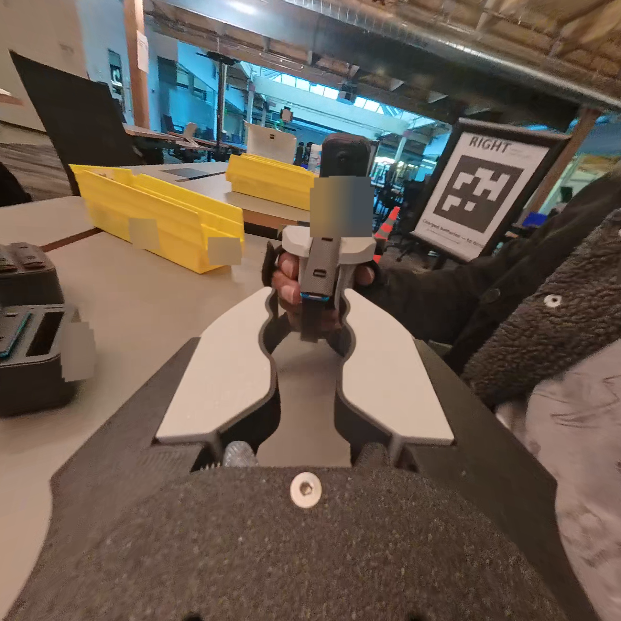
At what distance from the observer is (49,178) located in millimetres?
3032

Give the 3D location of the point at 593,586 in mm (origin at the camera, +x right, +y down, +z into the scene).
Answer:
(181, 177, 167)

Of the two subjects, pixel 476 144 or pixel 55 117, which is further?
pixel 55 117

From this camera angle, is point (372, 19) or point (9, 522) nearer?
point (9, 522)

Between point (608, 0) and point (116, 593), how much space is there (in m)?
5.619

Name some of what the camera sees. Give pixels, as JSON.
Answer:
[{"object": "long yellow plastic bin", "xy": [161, 215]}]

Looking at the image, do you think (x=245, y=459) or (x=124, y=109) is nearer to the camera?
(x=245, y=459)

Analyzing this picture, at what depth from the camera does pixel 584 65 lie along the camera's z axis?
3.750 metres

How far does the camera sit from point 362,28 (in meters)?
3.452

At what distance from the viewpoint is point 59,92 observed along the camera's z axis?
92.9cm

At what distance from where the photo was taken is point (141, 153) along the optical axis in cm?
324.9

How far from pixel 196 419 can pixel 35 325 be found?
0.228 m

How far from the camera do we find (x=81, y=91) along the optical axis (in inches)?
40.04

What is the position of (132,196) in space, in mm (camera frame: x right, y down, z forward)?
(-282, -181, 412)

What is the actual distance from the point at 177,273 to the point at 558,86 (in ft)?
19.577

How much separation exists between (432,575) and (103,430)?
7.2 centimetres

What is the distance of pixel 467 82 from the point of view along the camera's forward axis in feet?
13.357

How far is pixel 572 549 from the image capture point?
7.05 inches
